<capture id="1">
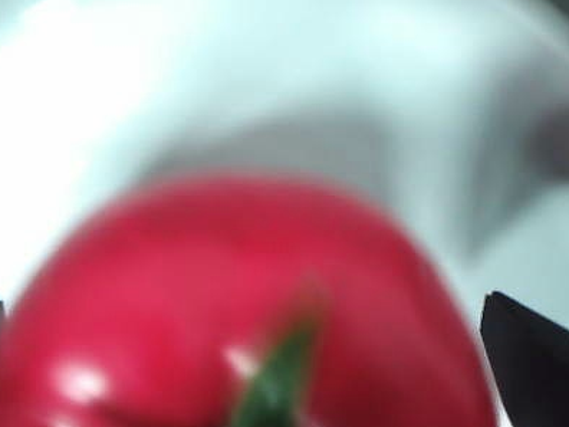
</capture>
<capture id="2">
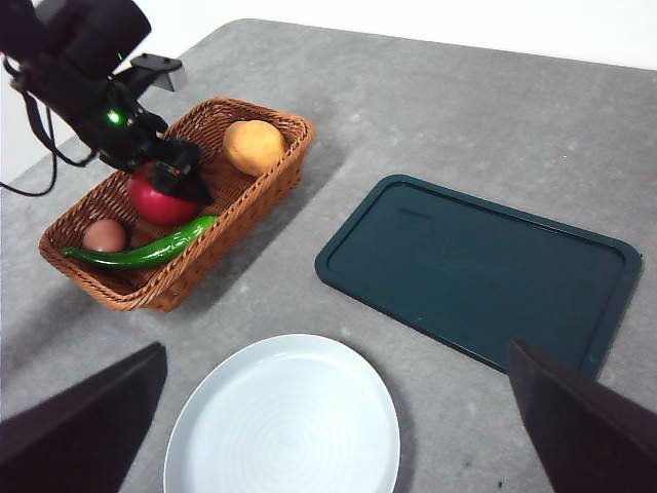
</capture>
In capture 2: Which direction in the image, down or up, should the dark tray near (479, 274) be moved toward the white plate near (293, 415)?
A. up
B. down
B.
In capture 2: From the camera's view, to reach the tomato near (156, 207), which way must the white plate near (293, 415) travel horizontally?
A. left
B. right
A.
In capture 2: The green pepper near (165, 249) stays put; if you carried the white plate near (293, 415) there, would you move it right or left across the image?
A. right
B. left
B.
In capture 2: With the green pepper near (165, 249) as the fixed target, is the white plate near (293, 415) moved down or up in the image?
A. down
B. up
B.
